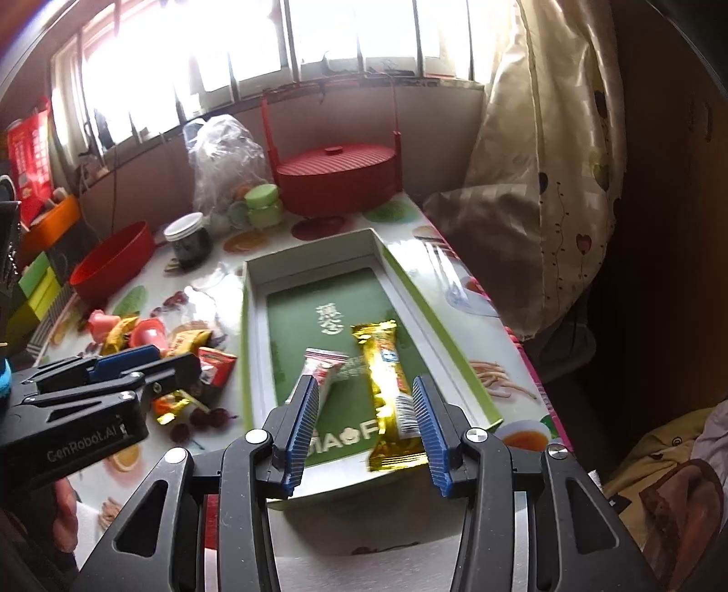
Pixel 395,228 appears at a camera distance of 374 millimeters.
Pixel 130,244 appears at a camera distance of 361 millimeters.
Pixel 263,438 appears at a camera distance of 75 millimeters.
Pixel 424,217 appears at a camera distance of 393 millimeters.
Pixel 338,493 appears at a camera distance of 131 millimeters.
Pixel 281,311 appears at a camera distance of 273 millimeters.
